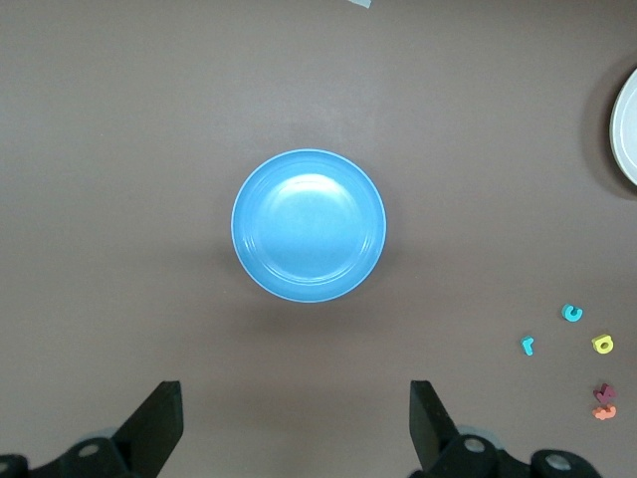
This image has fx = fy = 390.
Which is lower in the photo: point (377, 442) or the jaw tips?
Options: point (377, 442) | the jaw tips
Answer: point (377, 442)
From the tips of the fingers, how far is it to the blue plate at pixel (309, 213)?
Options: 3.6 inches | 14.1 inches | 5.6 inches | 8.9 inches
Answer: 14.1 inches
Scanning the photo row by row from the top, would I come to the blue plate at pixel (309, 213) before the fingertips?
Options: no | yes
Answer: yes
